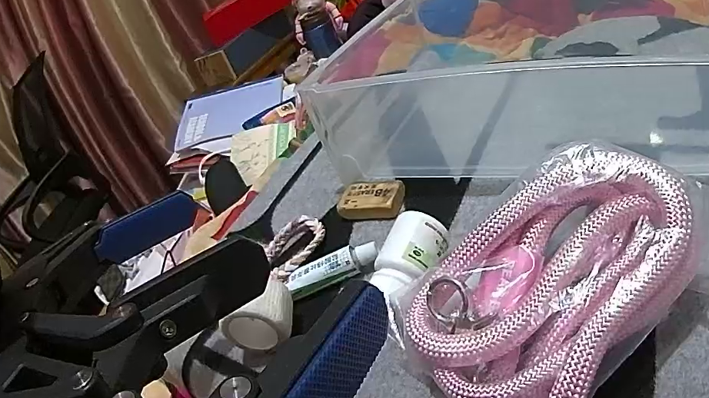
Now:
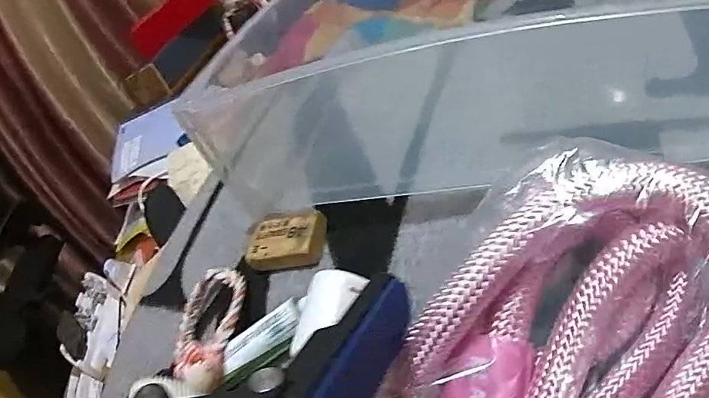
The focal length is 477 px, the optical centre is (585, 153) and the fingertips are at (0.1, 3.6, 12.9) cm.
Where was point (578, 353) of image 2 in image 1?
[569, 267]
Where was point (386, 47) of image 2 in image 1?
[459, 69]
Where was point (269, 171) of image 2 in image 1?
[361, 149]
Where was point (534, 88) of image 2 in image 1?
[573, 113]
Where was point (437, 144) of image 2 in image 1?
[497, 144]
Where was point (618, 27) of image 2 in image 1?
[642, 73]
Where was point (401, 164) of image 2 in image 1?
[467, 155]
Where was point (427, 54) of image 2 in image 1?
[495, 78]
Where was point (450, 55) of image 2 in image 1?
[513, 81]
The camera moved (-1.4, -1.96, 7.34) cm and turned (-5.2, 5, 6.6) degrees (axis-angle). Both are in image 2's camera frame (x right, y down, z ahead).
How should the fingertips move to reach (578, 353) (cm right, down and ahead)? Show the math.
Match in image 1: (569, 267)
Lens distortion: too large to triangulate
Depth ≈ 10.0 cm
Right of the camera ≈ -0.2 cm
Down from the camera ≈ 4.5 cm
Offset = (right, down, depth) - fingertips = (-0.2, 4.5, 10.0) - (0.1, 3.6, 12.9) = (-0.3, 0.9, -2.9) cm
Between the fingers? maybe
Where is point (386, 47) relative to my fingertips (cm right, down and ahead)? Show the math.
Match in image 1: (459, 69)
Lens distortion: too large to triangulate
Depth ≈ 14.5 cm
Right of the camera ≈ -6.6 cm
Down from the camera ≈ -3.5 cm
Offset = (right, down, depth) - fingertips = (-6.6, -3.5, 14.5) - (0.1, 3.6, 12.9) = (-6.7, -7.1, 1.6) cm
Between the fingers? no
